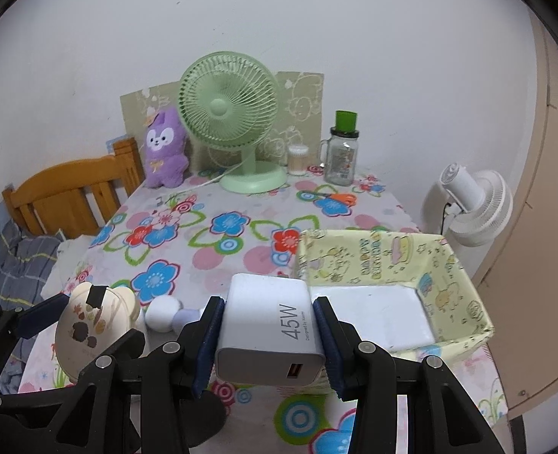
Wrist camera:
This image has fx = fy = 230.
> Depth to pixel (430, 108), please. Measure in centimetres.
About 57 cm
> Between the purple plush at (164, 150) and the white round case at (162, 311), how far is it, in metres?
About 0.44 m
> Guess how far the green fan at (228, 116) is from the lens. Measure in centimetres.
About 40 cm
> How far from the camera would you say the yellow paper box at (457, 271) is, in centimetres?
About 21 cm
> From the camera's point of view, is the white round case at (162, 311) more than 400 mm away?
No
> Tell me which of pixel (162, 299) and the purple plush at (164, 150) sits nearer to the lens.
Pixel (162, 299)
